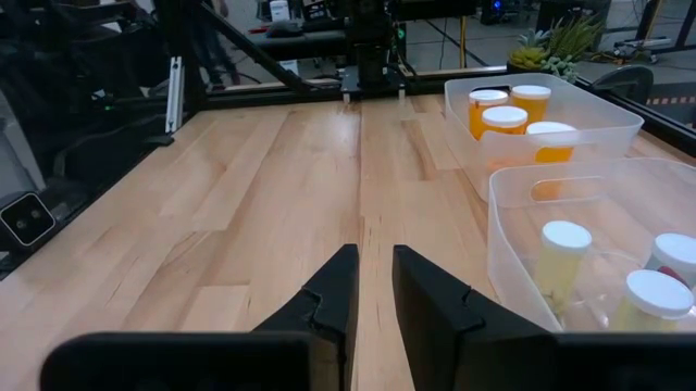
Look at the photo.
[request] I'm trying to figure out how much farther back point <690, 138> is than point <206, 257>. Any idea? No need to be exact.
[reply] 9 centimeters
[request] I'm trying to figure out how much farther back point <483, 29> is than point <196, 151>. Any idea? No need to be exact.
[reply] 493 centimeters
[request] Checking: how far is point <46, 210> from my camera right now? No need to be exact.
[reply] 37 centimeters
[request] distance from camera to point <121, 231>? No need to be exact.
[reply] 37 centimeters
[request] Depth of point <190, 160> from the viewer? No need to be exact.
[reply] 52 centimeters
